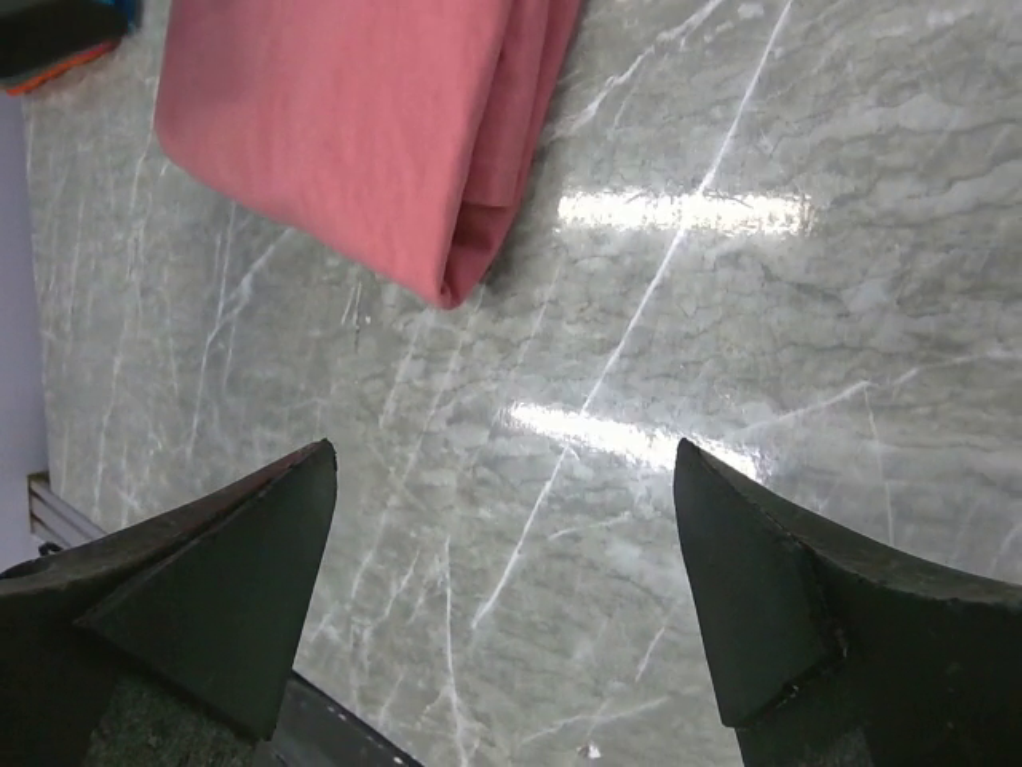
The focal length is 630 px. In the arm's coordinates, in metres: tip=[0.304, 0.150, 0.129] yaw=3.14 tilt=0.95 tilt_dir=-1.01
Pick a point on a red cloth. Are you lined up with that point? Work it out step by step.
Red cloth: pixel (374, 123)
Spot straight below the gripper: (696, 399)
Offset right in the image: about -0.133 m
Offset up in the image: about 0.116 m
Image right, in the arm's axes = (cos(yaw), sin(yaw)) = (cos(3.14), sin(3.14)) = (-1.000, 0.002)
Image up, in the arm's axes = (-sin(yaw), cos(yaw)) = (-0.002, -1.000)
Move = offset right * image right + offset up * image up = -0.133 * (-1.000, 0.002) + 0.116 * (-0.002, -1.000) = (0.133, -0.116) m
Goal = tip + move = (0.304, 0.150) + (0.133, -0.116) = (0.437, 0.034) m
Distance to move = sqrt(0.133^2 + (-0.116)^2) = 0.176 m
Lined up (within 0.02 m)? 0.176 >= 0.02, so no
